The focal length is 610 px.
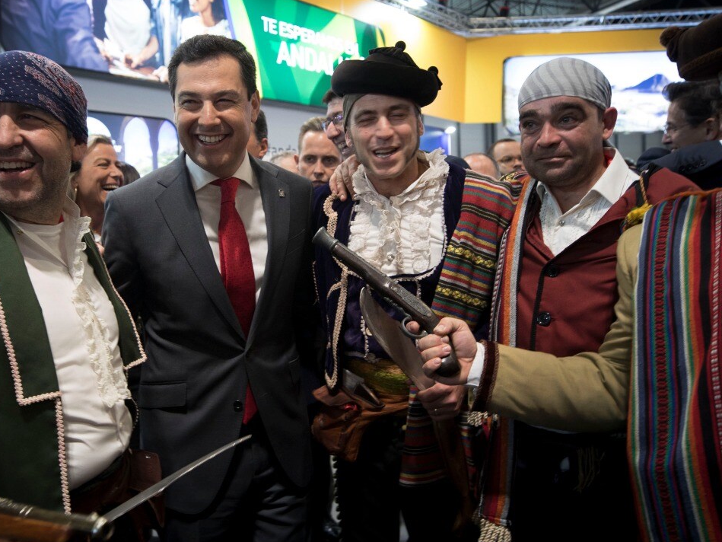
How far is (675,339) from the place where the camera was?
1.56 m

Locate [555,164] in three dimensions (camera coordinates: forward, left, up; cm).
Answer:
(211, -63, 34)

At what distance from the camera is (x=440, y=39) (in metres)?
11.9

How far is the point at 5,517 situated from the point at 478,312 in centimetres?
162

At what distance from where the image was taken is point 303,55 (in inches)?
349

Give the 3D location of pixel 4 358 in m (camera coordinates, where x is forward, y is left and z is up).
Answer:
(1.38, 0.86, -0.21)

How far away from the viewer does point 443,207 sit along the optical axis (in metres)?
2.37

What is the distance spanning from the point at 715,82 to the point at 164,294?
3401 millimetres

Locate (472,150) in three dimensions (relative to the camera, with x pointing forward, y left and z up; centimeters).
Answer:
(1291, -221, 243)

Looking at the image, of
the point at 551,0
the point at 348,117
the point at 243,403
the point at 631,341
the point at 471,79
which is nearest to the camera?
the point at 631,341

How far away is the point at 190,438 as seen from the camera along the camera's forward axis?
198cm

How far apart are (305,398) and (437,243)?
81 centimetres

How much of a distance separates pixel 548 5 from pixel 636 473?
20385mm

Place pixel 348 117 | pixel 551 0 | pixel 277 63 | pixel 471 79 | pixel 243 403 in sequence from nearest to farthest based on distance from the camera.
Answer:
pixel 243 403 → pixel 348 117 → pixel 277 63 → pixel 471 79 → pixel 551 0

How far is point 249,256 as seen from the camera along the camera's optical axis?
2153mm

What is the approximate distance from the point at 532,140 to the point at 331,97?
1974mm

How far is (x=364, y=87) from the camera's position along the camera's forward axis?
2.36m

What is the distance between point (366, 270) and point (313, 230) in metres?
0.75

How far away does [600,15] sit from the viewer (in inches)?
469

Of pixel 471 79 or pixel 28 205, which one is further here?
pixel 471 79

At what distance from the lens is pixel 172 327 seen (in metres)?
2.04

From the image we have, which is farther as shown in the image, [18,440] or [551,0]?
[551,0]

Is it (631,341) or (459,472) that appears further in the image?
(459,472)
